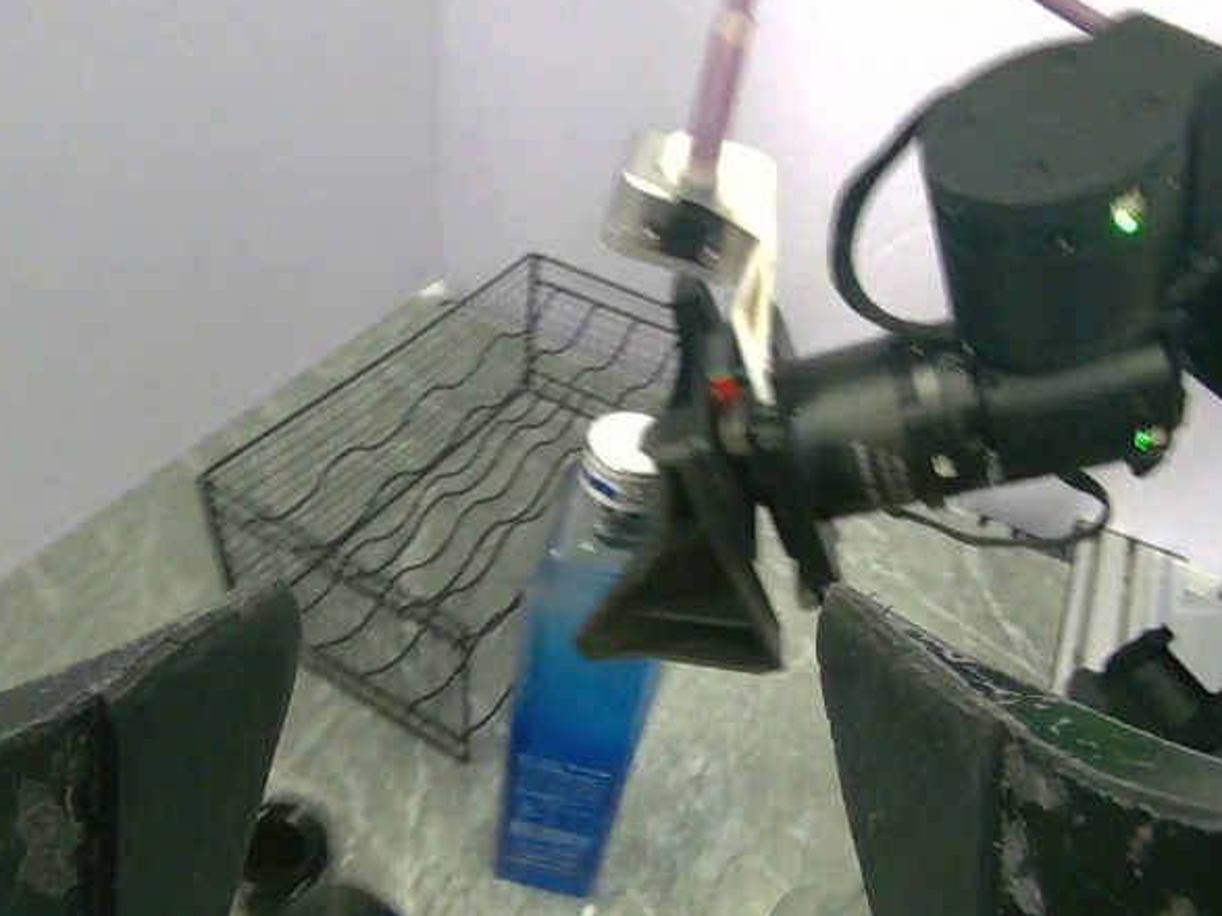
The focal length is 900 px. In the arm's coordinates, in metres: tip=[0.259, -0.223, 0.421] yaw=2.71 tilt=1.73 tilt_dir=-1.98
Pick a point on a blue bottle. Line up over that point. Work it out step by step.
Blue bottle: pixel (583, 698)
Going straight down, the gripper lands: below the image
Gap right in the image ≈ 0.023 m
Gap up in the image ≈ 0.123 m
Image right, in the arm's axes = (cos(yaw), sin(yaw)) = (cos(2.71), sin(2.71)) = (-0.908, 0.418)
Image up, in the arm's axes = (-sin(yaw), cos(yaw)) = (-0.418, -0.908)
Move = gap right × image right + gap up × image up = 0.023 × (-0.908, 0.418) + 0.123 × (-0.418, -0.908) = (-0.072, -0.102) m
Target = tip + move = (0.259, -0.223) + (-0.072, -0.102) = (0.187, -0.325) m
Length of the move = √((-0.072)² + (-0.102)²) = 0.125 m
Lined up to begin with (within 0.02 m)? 0.125 ≥ 0.02, so no
